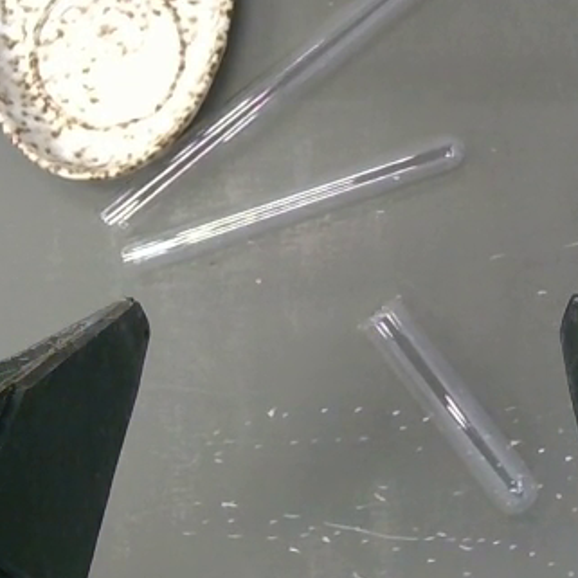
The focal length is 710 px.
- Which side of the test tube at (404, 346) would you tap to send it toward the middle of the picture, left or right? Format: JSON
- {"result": "right"}
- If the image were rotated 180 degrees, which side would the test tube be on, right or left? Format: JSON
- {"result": "left"}
